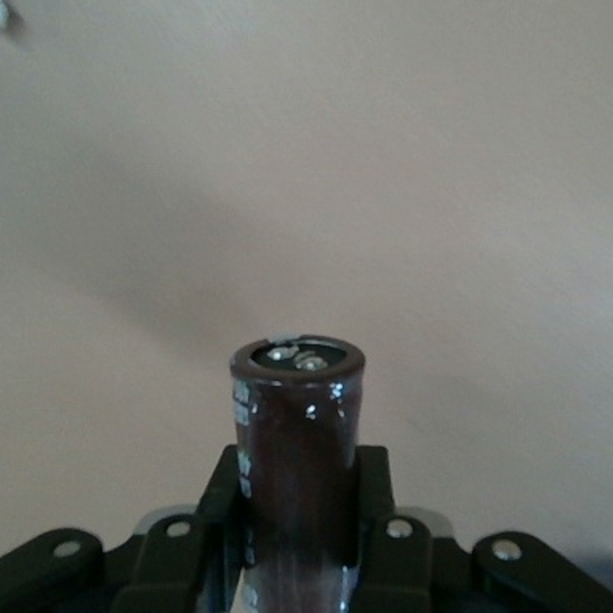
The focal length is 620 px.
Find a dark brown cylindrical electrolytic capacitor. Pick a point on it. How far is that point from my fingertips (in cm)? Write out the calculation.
Where the fingertips would meet: pixel (304, 503), depth ~ 16.4 cm
Dark brown cylindrical electrolytic capacitor: pixel (296, 383), depth ~ 12.4 cm
Ahead = object depth - fingertip depth = 12.4 - 16.4 = -4.0 cm
Right of the fingertips ~ 0.1 cm
Down from the fingertips ~ -3.9 cm
Distance = sqrt(ahead**2 + right**2 + down**2) = sqrt((-4.0)**2 + 0.1**2 + (-3.9)**2) = 5.6 cm
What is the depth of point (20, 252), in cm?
25.3
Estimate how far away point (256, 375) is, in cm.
12.8
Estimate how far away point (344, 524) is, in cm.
13.7
